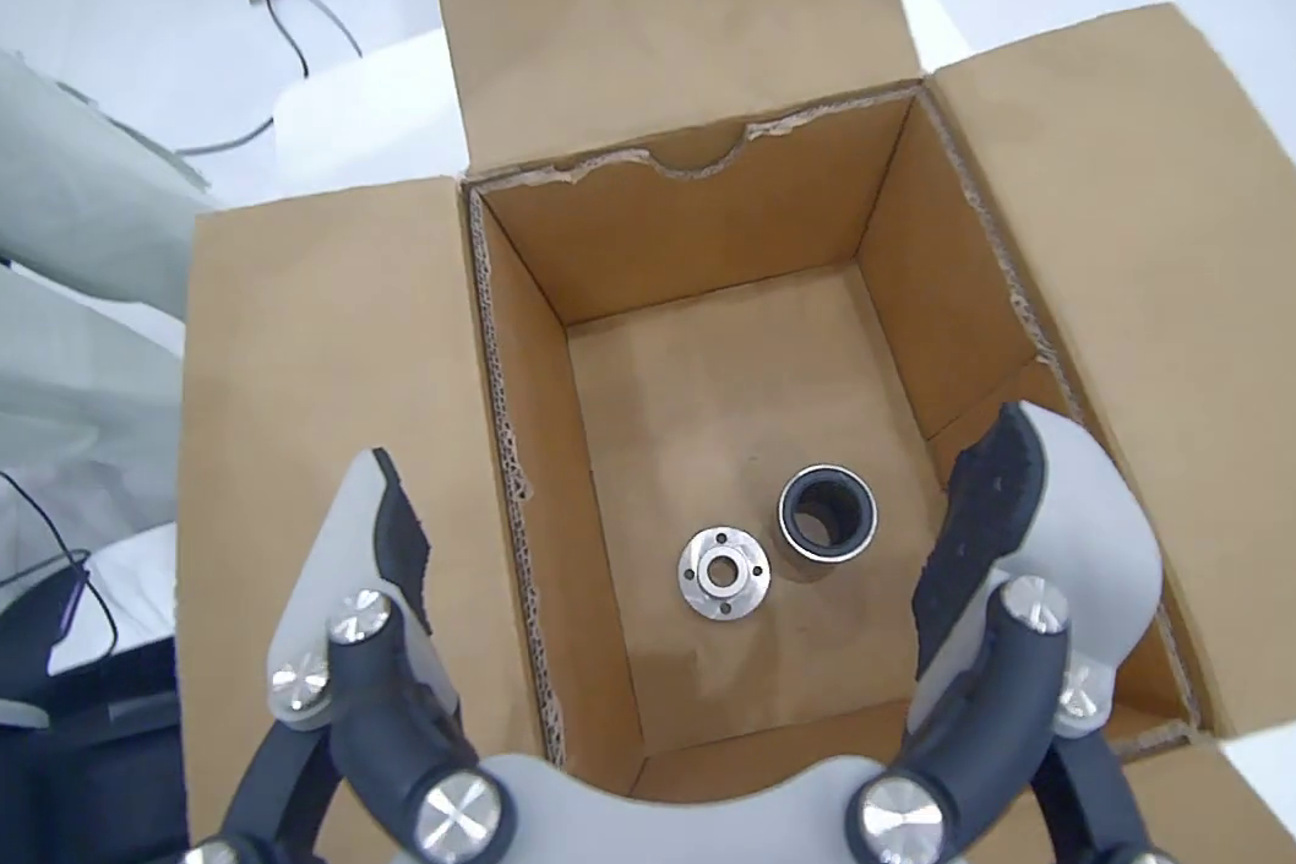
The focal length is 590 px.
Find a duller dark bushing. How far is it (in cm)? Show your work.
Pixel: (828, 511)
Endpoints: (778, 515), (877, 515)
Span in pixels = 877 − 778 = 99 px
True span ≈ 5.1 cm
Depth = focal length × true span / span in pixels = 590 × 5.1 / 99 = 30.4 cm
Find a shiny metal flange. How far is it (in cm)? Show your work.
Pixel: (725, 572)
Endpoints: (678, 574), (771, 574)
Span in pixels = 771 − 678 = 93 px
True span ≈ 5.8 cm
Depth = focal length × true span / span in pixels = 590 × 5.8 / 93 = 36.8 cm
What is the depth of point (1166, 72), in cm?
24.5
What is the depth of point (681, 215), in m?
0.329
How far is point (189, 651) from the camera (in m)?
0.200
